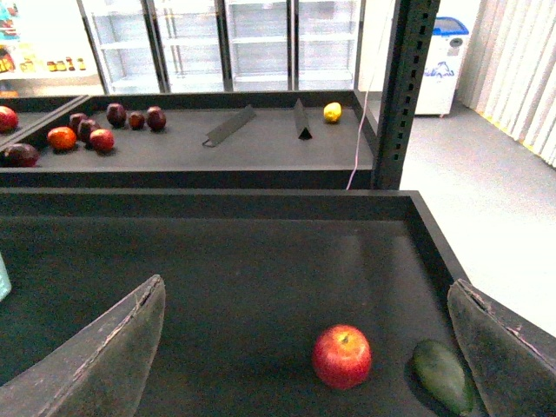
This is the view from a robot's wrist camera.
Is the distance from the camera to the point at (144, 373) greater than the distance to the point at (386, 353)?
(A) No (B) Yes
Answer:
A
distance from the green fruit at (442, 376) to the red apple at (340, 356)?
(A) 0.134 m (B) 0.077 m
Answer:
A
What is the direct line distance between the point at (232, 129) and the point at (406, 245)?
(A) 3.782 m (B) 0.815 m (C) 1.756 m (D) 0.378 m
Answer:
B
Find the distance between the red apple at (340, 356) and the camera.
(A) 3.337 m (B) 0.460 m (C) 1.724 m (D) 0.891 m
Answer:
B
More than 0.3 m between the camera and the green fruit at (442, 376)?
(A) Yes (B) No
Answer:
A
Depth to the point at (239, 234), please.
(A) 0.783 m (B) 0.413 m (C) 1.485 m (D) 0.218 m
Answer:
A
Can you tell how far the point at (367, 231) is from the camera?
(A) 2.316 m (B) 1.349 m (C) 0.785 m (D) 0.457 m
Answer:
C
